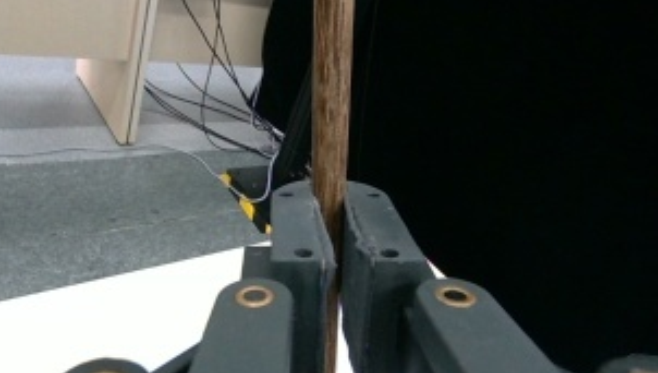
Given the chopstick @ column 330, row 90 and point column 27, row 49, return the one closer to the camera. Going with the chopstick @ column 330, row 90.
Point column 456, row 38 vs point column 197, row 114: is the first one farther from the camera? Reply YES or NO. NO
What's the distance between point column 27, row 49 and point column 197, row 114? 0.84 m
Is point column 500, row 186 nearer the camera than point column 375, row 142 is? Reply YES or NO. YES
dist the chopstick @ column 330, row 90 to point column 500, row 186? That's roughly 1.19 m.
